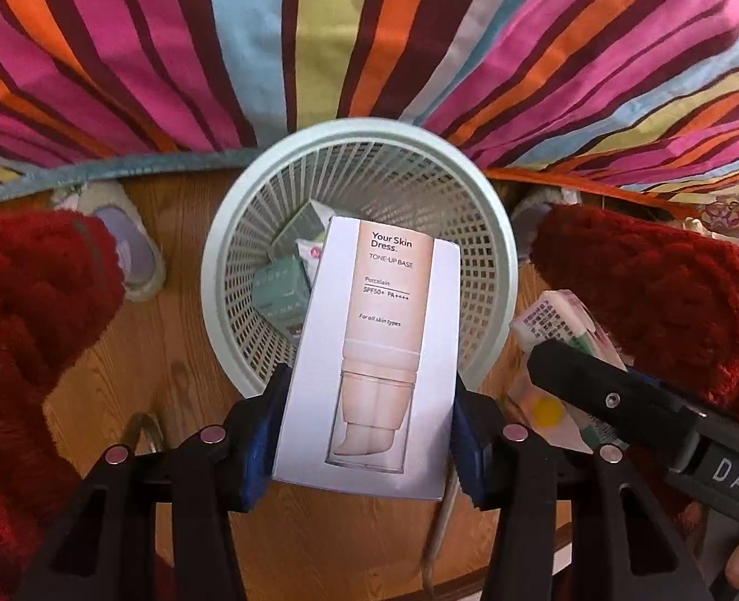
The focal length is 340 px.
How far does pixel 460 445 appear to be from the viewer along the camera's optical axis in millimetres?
83

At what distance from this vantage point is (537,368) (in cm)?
10.7

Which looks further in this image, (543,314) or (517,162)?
(517,162)

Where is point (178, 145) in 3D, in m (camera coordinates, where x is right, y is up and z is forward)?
(-0.161, 0.129, 0.230)

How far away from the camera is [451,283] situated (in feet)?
0.34

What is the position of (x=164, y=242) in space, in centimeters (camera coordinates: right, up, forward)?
(-27.5, 7.6, 39.0)

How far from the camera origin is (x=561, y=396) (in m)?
0.10

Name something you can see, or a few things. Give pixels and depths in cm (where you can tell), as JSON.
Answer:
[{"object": "striped cover", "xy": [364, 32], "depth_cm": 12.6}, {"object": "tissue pack", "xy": [556, 329], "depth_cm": 11.5}, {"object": "slipper", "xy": [128, 241], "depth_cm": 31.0}, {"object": "pale green mesh waste basket", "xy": [232, 241]}, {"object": "white skin-cream box", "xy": [375, 351], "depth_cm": 9.1}]

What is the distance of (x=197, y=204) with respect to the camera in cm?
39.6

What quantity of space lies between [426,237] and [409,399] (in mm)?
52

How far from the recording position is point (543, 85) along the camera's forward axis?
0.16 m

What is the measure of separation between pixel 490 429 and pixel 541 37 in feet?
0.60

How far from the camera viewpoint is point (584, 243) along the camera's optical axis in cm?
30.5

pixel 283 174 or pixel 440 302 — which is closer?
pixel 440 302

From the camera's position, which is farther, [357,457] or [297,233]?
[297,233]

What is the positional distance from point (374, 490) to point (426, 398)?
0.03 metres

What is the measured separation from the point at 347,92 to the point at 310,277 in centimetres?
18.2

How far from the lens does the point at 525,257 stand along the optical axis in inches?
18.09
